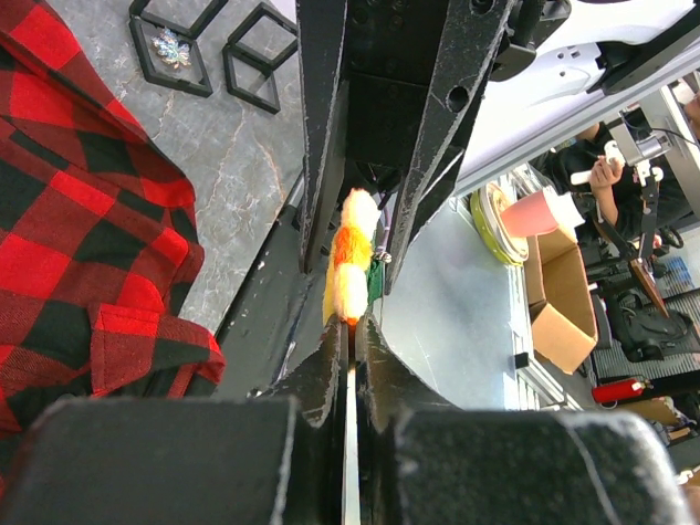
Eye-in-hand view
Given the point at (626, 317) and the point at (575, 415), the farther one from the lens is the point at (626, 317).
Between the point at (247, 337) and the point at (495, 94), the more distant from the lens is the point at (495, 94).
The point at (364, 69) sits 7 inches from the camera.
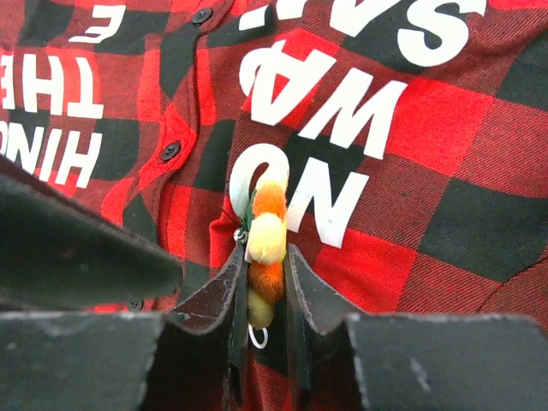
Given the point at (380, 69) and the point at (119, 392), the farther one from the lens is the point at (380, 69).
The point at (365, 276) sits 5 inches from the camera.
